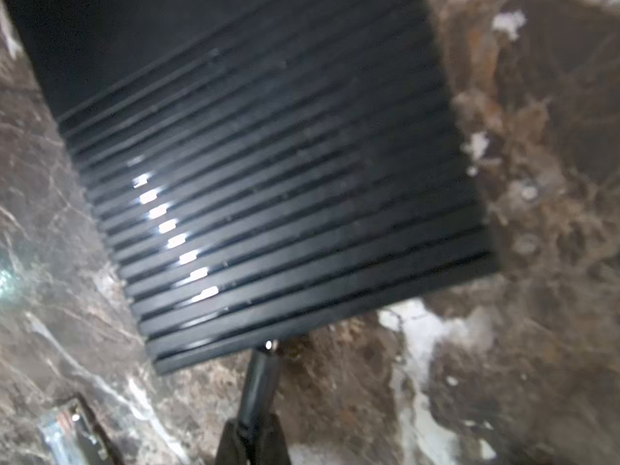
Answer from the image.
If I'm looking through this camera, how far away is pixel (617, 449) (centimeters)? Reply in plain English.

Pixel (617, 449) lies at roughly 9.4 cm from the camera.

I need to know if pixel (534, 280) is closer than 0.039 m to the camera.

No

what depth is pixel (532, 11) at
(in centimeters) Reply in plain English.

Relative to the camera, pixel (532, 11) sits at a depth of 7.8 cm.

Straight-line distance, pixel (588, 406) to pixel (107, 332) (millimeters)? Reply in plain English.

Measured in 3D, the distance from pixel (588, 406) to pixel (107, 332) is 128 mm.

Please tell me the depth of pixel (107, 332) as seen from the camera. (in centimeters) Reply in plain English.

The distance from the camera to pixel (107, 332) is 9.1 cm.

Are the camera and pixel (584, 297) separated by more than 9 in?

No

